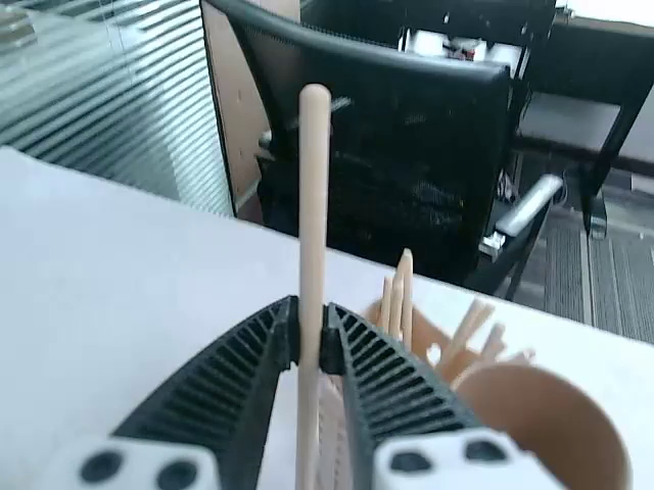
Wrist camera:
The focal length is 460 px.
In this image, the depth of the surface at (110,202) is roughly 0.627 meters.
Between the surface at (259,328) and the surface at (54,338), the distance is 0.428 meters.
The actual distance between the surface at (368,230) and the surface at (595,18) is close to 1.125 meters.
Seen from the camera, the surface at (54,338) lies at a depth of 0.458 meters.
